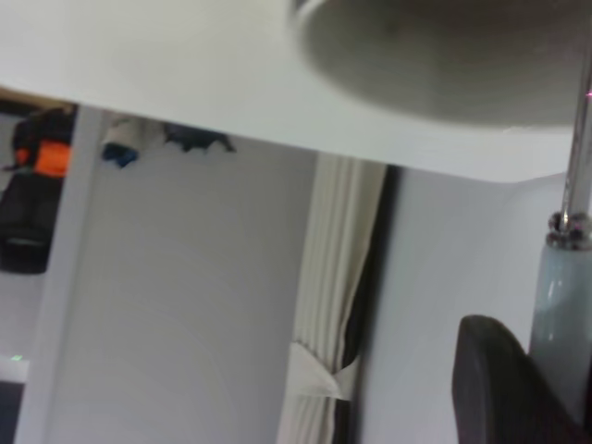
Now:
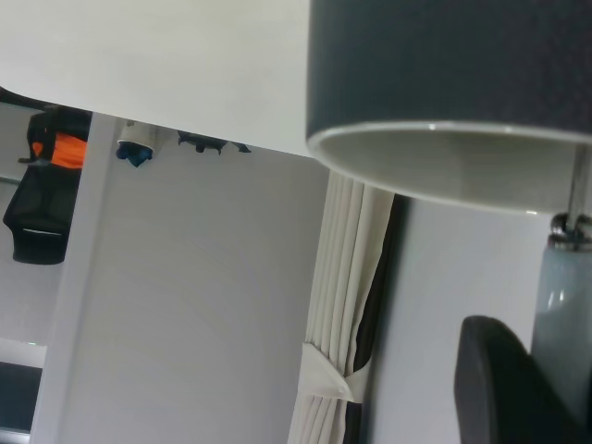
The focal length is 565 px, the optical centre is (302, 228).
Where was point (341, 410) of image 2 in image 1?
[330, 408]
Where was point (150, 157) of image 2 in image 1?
[136, 158]
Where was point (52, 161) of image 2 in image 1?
[36, 169]
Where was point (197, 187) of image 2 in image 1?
[183, 188]
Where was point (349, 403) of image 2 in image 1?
[337, 401]
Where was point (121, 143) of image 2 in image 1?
[106, 145]
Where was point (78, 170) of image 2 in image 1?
[62, 177]
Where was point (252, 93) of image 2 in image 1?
[235, 72]
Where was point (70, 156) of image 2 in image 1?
[54, 163]
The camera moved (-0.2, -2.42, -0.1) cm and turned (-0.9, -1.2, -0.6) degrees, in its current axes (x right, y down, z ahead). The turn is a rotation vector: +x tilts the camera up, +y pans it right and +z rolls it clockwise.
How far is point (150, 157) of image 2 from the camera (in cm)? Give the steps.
Same point in image 1: (136, 158)
Lens distortion: small
Without the rotation = (136, 158) rotated by (0.9, 1.2, 0.6) degrees = (149, 148)
Disparity in y = 148 - 157 = -9 px, too small to triangulate
Depth ≈ 150.0 cm
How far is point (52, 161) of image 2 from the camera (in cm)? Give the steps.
Same point in image 1: (36, 169)
Lens distortion: small
Without the rotation = (36, 169) rotated by (0.9, 1.2, 0.6) degrees = (51, 158)
Disparity in y = 158 - 161 = -3 px, too small to triangulate
Depth ≈ 342.6 cm
